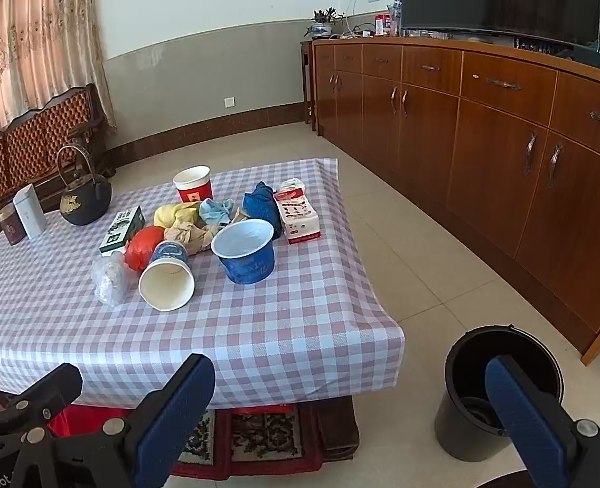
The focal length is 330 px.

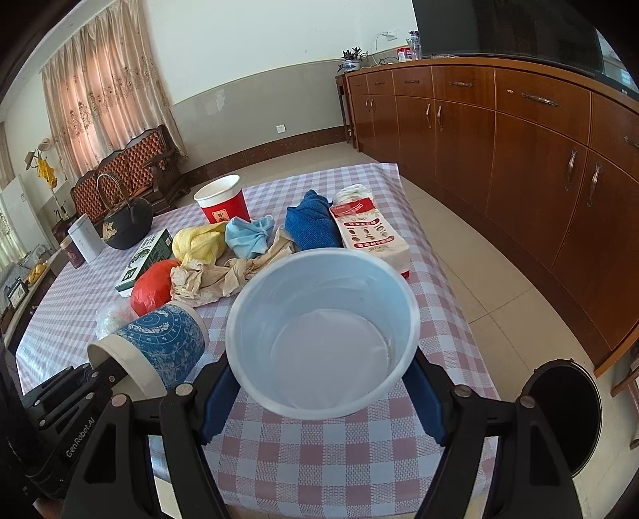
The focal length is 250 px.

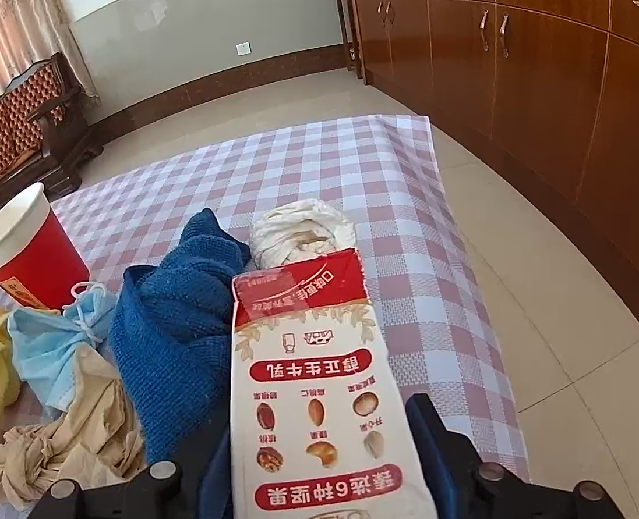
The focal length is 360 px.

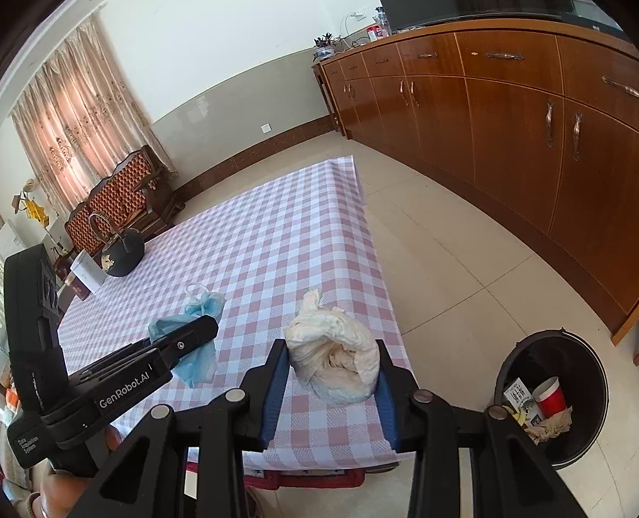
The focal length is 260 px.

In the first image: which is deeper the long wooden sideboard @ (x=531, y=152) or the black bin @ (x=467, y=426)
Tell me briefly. The long wooden sideboard is further away.
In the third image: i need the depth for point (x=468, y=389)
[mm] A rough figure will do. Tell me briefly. I'd say 123 millimetres.
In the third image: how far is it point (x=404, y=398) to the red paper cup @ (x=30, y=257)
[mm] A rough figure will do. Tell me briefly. approx 205 millimetres
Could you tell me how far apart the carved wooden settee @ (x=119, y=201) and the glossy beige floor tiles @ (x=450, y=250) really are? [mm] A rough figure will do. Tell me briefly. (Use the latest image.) That's roughly 2963 millimetres.
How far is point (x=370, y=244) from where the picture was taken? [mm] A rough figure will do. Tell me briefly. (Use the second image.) Estimated at 212 millimetres.
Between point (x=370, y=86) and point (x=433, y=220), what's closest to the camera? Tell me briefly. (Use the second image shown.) That would be point (x=433, y=220).
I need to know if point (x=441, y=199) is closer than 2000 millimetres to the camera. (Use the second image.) Yes
